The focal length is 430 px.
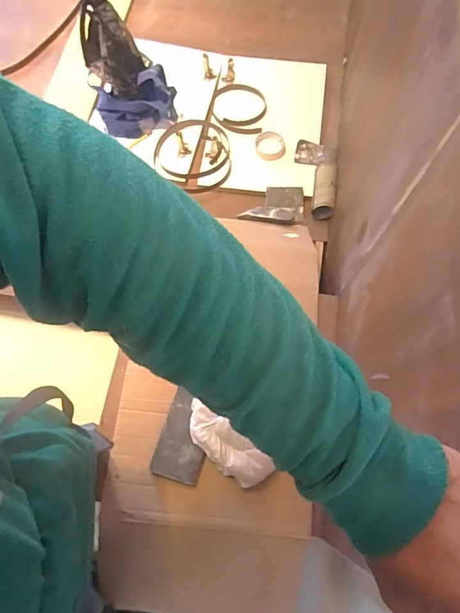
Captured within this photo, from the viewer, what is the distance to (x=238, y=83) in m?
1.292

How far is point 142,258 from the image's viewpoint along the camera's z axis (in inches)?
7.46

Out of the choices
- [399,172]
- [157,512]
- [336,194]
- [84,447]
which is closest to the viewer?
[84,447]

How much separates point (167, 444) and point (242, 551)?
0.703 feet

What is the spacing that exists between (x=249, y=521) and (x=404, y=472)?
561 mm

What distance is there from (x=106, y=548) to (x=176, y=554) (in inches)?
4.51

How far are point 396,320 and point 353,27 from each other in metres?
1.191

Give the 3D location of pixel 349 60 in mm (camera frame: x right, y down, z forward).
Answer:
(359, -740, 1260)

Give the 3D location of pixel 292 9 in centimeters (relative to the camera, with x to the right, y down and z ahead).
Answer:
(20.6, -97.2, 137.1)

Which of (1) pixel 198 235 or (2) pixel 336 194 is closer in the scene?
(1) pixel 198 235

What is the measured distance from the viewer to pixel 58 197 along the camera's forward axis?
0.573 feet

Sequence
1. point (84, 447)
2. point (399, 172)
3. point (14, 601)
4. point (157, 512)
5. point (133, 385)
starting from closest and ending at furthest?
1. point (14, 601)
2. point (84, 447)
3. point (399, 172)
4. point (157, 512)
5. point (133, 385)

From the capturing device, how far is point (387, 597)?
25.8 cm

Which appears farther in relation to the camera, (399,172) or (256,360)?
(399,172)

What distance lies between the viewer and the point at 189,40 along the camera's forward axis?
138.6 cm

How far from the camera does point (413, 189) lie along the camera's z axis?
0.525 m

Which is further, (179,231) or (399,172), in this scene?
(399,172)

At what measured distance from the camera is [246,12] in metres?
1.364

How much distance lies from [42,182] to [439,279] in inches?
14.54

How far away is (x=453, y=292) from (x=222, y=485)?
52.2 centimetres

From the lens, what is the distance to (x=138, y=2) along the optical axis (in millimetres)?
1473

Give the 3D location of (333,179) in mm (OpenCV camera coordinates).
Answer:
(277, -341, 1132)

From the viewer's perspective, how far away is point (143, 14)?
1465 mm
